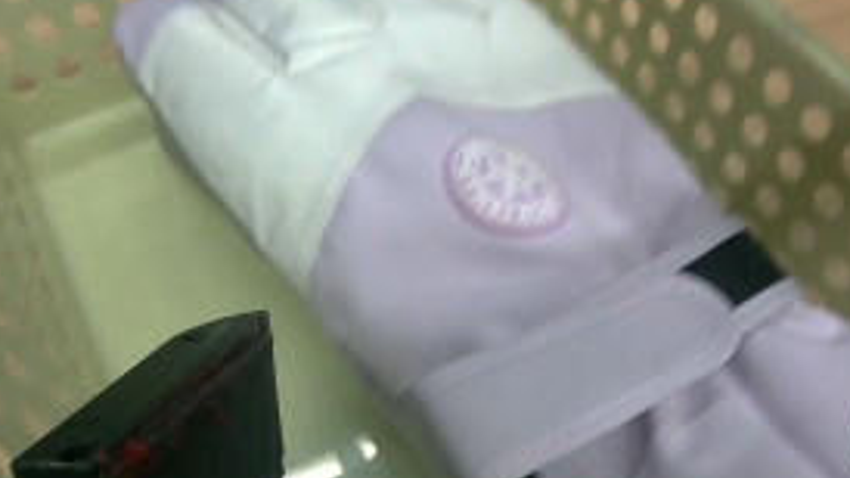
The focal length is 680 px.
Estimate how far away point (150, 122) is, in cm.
25.5
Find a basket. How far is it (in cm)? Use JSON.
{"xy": [57, 256], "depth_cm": 22.2}
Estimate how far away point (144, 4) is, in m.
0.196
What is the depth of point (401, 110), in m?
0.161
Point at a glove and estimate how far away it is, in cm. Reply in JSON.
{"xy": [550, 302], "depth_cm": 14.5}
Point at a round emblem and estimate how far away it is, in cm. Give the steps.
Position in the image: (507, 190)
Opposite edges: (449, 161), (562, 218)
Size in pixels = √((562 − 449)² + (218 − 161)²) = 127 px
Physical size ≈ 2.9 cm
Distance = focal length × physical size ÷ size in pixels = 680 × 2.9 ÷ 127 = 15.5 cm
